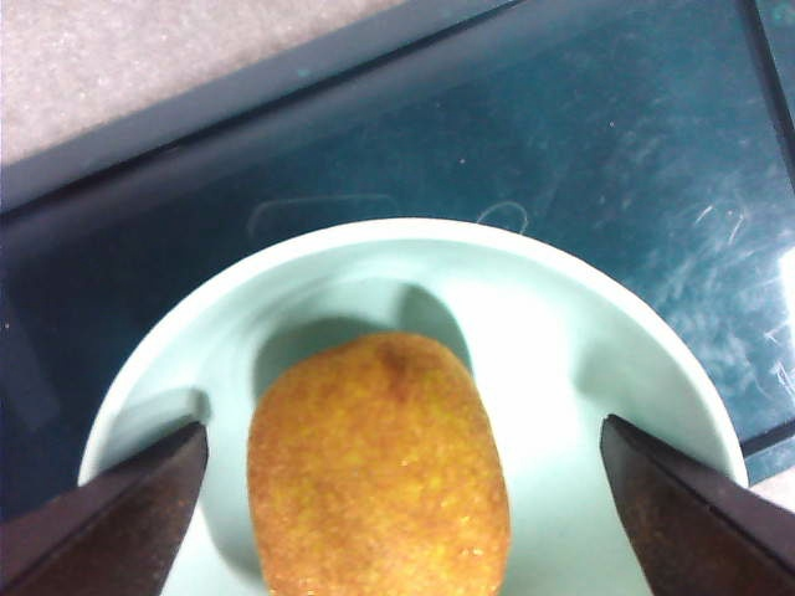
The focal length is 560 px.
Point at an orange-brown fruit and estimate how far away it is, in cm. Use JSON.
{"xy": [379, 466], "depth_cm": 10.8}
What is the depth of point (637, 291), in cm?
16.2
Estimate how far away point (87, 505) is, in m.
0.087
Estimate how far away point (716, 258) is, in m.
0.163
